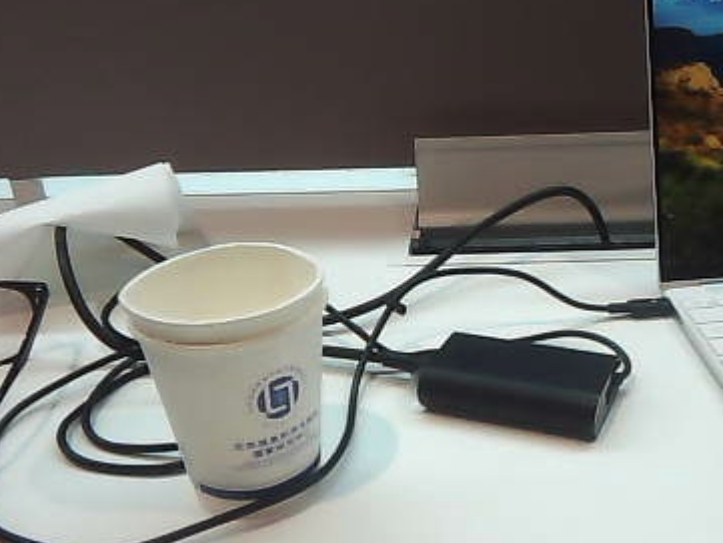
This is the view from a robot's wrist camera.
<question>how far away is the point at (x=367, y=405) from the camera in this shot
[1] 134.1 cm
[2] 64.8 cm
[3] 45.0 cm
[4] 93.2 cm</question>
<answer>[3]</answer>
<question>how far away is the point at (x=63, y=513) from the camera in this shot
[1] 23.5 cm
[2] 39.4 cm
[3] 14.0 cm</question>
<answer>[2]</answer>
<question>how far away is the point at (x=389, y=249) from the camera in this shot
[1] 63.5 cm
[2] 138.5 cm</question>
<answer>[1]</answer>
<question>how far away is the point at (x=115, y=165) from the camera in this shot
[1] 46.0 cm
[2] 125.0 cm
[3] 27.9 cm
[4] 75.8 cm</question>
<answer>[4]</answer>
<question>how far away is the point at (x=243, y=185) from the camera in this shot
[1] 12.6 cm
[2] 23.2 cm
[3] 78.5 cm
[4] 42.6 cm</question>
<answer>[3]</answer>
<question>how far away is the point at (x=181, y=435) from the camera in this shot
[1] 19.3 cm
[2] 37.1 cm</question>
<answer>[2]</answer>
